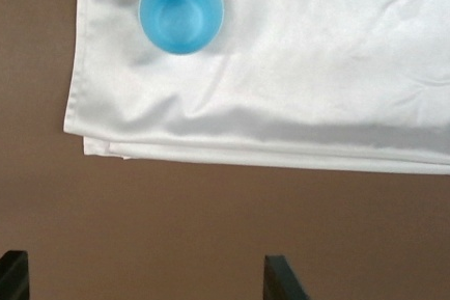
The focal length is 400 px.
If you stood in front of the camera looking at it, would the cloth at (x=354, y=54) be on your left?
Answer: Yes.
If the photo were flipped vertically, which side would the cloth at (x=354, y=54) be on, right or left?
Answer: Right.
